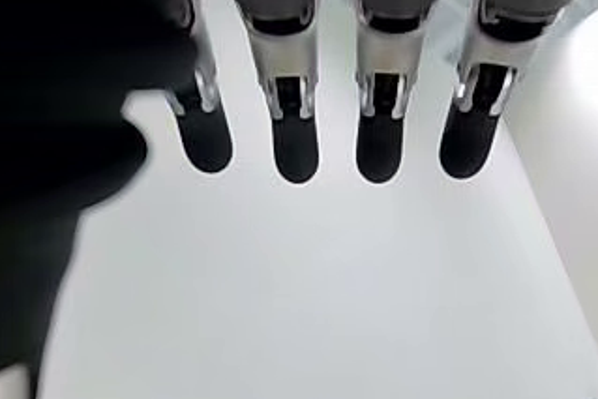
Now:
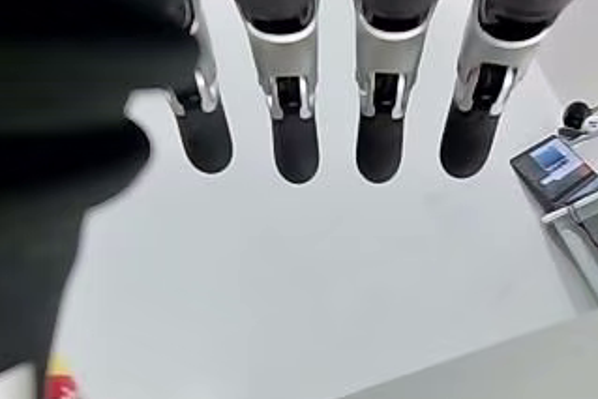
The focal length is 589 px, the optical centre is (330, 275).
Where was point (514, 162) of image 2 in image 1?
out of view
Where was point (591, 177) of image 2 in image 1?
out of view
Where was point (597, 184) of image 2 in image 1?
out of view
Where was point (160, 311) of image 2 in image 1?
out of view
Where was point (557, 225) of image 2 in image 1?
out of view
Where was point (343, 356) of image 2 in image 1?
out of view
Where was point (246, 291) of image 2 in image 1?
out of view
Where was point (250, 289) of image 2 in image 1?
out of view
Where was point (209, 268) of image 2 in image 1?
out of view
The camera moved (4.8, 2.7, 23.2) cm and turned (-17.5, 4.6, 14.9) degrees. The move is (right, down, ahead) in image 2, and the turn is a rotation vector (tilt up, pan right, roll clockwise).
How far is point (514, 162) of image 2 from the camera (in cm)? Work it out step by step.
In image 1: out of view, so can't triangulate
Depth by eye ~ 167.7 cm
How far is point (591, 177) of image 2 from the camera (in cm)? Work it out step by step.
In image 1: out of view, so can't triangulate
Depth by eye ~ 175.8 cm
